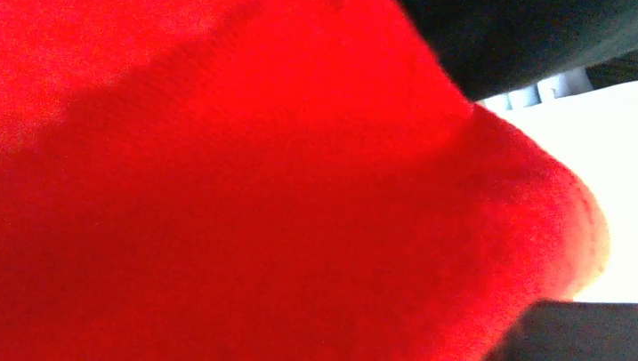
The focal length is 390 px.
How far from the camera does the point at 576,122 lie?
0.098 meters

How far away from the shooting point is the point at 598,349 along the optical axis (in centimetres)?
3.0

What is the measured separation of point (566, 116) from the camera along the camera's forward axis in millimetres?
99

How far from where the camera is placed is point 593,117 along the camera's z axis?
3.76 inches

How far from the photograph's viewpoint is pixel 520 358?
30 mm

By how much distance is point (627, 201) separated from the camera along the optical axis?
0.097 m

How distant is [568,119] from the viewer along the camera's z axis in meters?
0.099

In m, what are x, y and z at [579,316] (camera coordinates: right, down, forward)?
(0.022, 0.012, 0.032)

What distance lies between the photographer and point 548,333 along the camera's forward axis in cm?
3.1

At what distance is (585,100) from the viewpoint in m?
0.096
